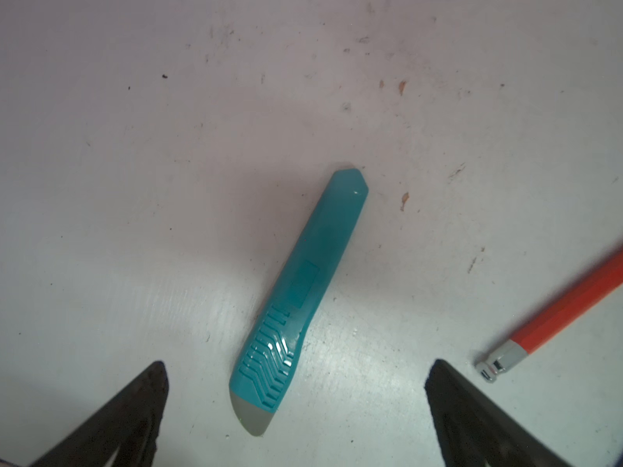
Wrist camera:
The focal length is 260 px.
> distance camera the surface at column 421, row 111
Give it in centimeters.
16.2 cm
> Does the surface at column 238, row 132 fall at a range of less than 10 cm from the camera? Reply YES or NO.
NO
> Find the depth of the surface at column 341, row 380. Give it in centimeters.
16.9 cm
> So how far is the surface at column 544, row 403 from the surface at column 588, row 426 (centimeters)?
3.2 cm
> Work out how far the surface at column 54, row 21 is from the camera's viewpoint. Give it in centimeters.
14.7 cm
